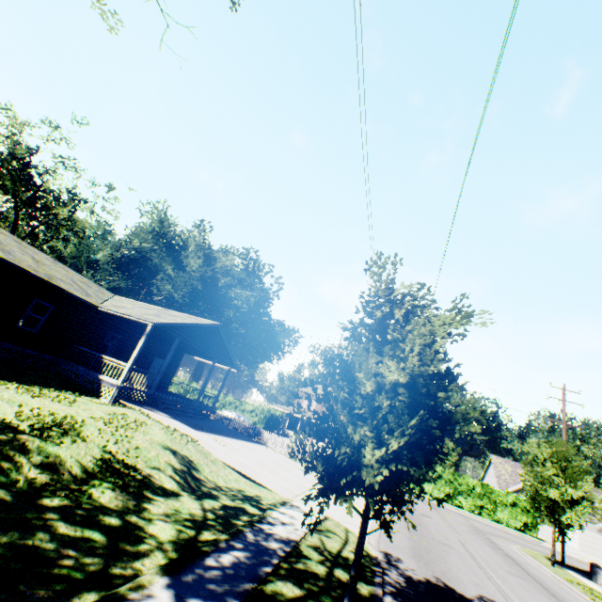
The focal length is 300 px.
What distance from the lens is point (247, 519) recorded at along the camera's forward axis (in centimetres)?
831

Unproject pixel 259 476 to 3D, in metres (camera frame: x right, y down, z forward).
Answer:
(-1.84, 7.69, 13.20)

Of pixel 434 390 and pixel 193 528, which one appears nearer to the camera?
pixel 434 390

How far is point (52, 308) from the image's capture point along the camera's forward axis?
1656 centimetres

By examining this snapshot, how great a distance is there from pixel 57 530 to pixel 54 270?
17606 mm

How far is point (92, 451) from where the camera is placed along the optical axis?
766 cm

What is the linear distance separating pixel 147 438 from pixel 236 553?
5631mm

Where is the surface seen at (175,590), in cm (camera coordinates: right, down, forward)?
(-183, 421, 438)

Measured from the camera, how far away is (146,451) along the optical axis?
363 inches

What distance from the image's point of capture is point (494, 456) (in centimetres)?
4603

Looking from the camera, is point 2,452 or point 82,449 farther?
point 82,449

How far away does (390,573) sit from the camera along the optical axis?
323 inches

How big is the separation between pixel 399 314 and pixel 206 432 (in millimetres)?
15463

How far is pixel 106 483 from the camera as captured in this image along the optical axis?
22.8ft

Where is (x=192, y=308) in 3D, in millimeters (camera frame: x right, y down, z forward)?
(-24431, 1586, 67688)

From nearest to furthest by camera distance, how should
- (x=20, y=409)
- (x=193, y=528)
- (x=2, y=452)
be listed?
(x=2, y=452)
(x=193, y=528)
(x=20, y=409)

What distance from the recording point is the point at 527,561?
17109mm

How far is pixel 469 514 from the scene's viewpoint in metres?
30.6

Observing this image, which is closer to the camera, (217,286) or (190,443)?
(190,443)

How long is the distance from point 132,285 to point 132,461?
66.4 meters

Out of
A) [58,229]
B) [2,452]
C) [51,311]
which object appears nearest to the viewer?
[2,452]

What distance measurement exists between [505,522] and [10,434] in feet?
139

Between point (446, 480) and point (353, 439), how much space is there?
37732mm
